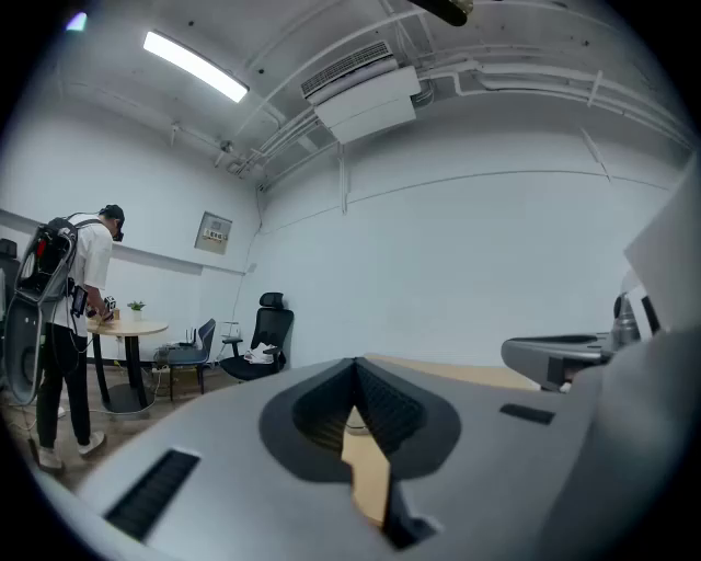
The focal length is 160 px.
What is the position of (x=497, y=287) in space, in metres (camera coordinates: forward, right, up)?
(0.799, 0.874, -0.038)

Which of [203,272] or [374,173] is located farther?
[203,272]

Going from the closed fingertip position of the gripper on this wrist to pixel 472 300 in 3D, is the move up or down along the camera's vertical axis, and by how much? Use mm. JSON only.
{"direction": "down", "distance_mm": 67}

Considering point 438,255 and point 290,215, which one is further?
point 290,215

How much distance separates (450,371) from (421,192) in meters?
1.277

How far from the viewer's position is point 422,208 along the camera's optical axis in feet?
3.777

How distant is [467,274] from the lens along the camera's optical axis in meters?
0.928

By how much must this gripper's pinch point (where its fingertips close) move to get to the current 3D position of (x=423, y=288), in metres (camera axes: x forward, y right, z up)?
(0.961, 0.479, 0.003)

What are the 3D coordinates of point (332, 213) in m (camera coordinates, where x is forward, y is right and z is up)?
(1.625, -0.199, 0.706)

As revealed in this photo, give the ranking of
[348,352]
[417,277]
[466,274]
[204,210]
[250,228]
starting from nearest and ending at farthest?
1. [466,274]
2. [417,277]
3. [348,352]
4. [204,210]
5. [250,228]

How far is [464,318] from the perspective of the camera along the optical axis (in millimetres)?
889

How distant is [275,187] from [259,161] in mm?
597

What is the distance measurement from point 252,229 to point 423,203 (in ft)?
8.037

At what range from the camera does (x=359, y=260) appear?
1.369 m

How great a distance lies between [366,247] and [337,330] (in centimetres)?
74.5

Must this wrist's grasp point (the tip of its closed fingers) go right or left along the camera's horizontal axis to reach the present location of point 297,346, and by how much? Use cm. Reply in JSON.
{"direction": "left", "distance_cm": 56.6}

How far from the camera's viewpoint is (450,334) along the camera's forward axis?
3.011 feet

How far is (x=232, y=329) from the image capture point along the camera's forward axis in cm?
203.1

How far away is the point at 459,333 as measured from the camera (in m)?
0.886

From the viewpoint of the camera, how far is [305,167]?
2.071 m

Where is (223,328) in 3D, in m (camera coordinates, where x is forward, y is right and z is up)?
(1.964, -1.817, -0.668)

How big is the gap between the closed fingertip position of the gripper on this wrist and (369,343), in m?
1.180

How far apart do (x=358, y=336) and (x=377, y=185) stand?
134.3 centimetres

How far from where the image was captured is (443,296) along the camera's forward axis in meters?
0.992

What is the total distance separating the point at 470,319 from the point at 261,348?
1837mm

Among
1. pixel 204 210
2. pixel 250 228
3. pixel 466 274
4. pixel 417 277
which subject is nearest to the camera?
pixel 466 274
